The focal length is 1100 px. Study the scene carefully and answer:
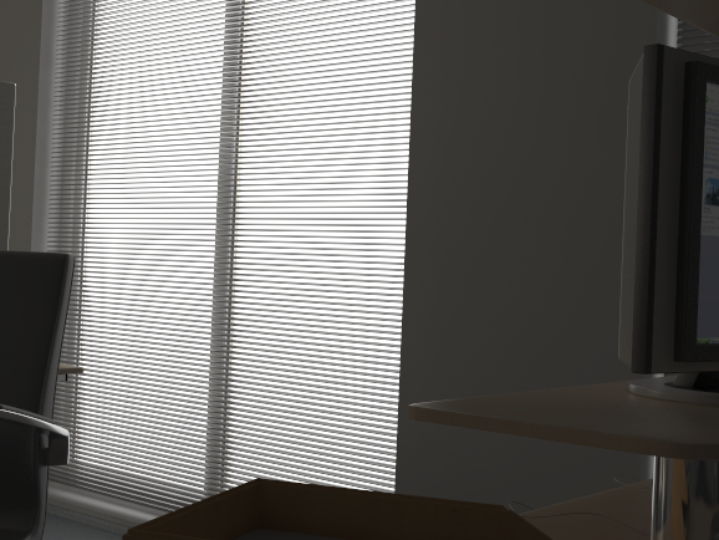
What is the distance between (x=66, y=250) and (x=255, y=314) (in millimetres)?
1157

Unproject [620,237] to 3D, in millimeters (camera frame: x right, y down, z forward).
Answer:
(691, -88, 2922)

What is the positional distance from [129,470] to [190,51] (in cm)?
166

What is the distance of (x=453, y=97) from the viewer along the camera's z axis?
328 centimetres

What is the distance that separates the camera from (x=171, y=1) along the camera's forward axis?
4.26 metres

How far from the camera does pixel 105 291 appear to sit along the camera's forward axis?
445 cm

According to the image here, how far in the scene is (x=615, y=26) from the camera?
9.67 feet

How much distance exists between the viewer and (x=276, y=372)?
3980 mm

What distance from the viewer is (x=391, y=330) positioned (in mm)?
3645

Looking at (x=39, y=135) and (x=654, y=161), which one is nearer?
(x=654, y=161)

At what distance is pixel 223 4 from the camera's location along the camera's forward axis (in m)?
4.22

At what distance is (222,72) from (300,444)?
4.59 ft

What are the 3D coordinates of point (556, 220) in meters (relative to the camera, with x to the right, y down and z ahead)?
(0.54, -0.14, 3.05)

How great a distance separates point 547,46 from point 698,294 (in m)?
1.92

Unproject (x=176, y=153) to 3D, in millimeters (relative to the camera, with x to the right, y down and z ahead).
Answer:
(-728, -461, 4369)

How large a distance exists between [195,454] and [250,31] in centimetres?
161

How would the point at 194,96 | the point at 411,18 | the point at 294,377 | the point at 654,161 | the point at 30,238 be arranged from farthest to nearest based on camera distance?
1. the point at 30,238
2. the point at 194,96
3. the point at 294,377
4. the point at 411,18
5. the point at 654,161

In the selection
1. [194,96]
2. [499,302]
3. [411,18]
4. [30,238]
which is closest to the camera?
[499,302]

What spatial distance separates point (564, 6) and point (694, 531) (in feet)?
7.34

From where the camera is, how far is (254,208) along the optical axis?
3898 mm

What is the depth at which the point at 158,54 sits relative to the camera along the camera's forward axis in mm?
4260

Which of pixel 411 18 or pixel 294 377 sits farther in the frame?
pixel 294 377
